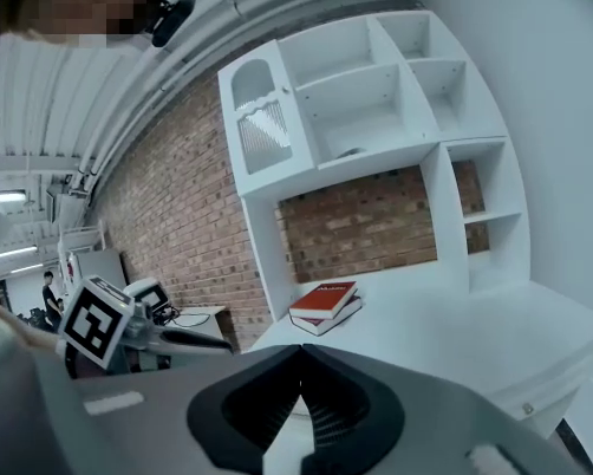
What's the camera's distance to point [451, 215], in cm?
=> Roughly 46.8 centimeters
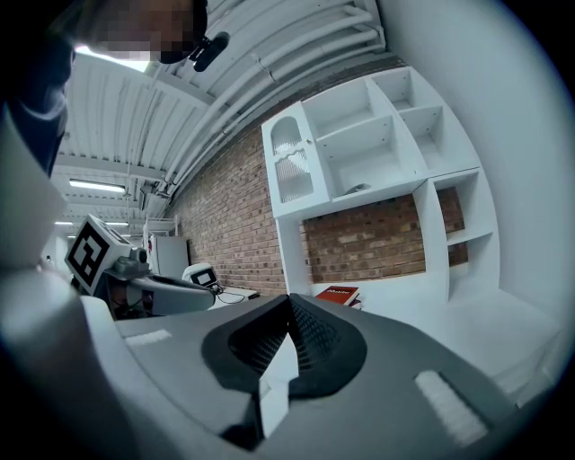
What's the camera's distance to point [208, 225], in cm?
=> Roughly 162.5 centimeters
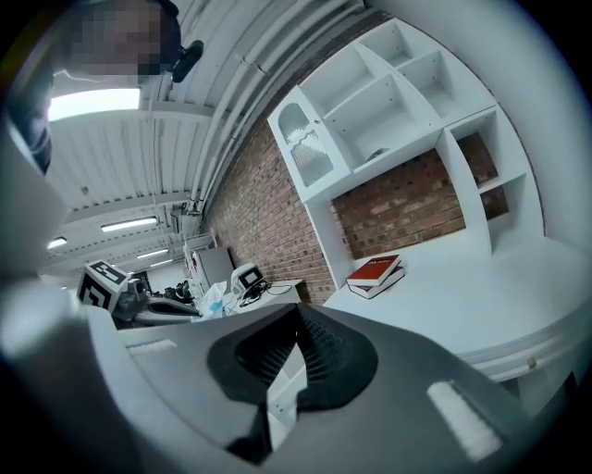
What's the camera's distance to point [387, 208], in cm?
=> Roughly 73.0 centimeters
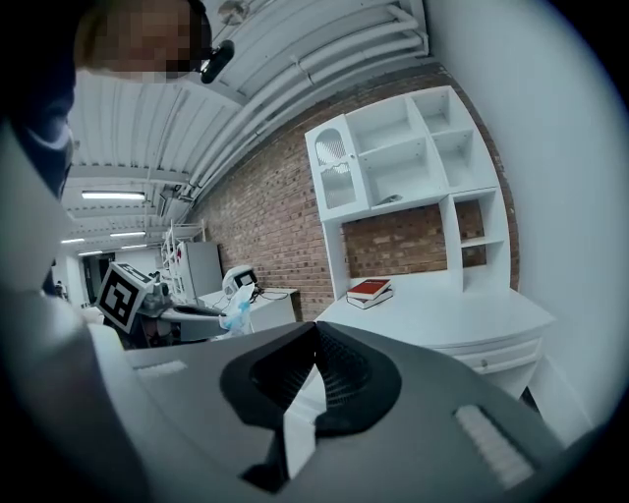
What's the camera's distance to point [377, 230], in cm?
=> Roughly 101.3 centimeters
